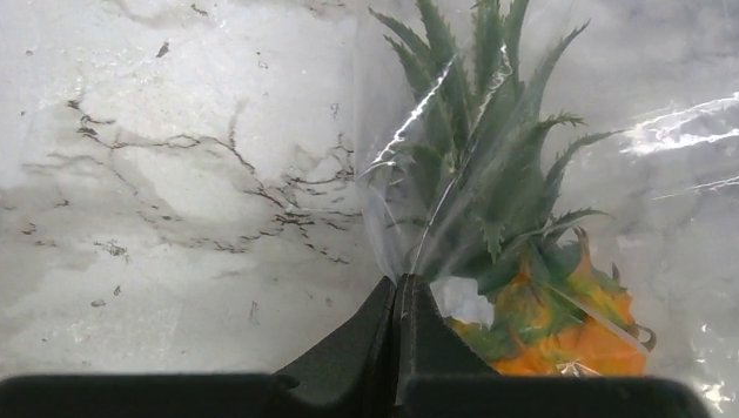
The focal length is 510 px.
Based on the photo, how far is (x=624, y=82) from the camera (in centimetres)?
23.3

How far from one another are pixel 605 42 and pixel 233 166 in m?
0.176

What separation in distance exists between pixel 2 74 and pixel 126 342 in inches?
3.98

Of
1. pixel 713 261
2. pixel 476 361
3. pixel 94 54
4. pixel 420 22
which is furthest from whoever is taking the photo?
pixel 713 261

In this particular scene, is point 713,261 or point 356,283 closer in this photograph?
point 356,283

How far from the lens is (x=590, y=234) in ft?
0.788

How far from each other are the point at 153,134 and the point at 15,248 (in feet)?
0.198

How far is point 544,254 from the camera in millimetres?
174

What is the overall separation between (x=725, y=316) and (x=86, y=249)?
12.23 inches

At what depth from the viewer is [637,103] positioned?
23.6 centimetres

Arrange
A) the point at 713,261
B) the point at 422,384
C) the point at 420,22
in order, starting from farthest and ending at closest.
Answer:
the point at 713,261, the point at 420,22, the point at 422,384

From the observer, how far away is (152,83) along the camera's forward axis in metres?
0.194

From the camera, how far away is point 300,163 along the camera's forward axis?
0.676 ft

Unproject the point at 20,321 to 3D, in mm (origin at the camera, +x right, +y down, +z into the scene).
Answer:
(-122, 40, 191)

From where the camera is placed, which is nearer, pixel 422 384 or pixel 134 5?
pixel 422 384

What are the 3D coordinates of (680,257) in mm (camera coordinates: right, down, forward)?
(163, 26, 250)

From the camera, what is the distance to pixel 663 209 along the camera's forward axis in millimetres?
246

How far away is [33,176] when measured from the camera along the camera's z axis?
0.620 feet

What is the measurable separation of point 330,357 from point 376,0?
0.163 meters

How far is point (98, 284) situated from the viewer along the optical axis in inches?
7.68

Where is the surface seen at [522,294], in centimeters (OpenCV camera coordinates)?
(5.1, 2.8, 16.5)

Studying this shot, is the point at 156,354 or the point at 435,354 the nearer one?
the point at 435,354

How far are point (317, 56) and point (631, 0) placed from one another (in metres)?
0.152
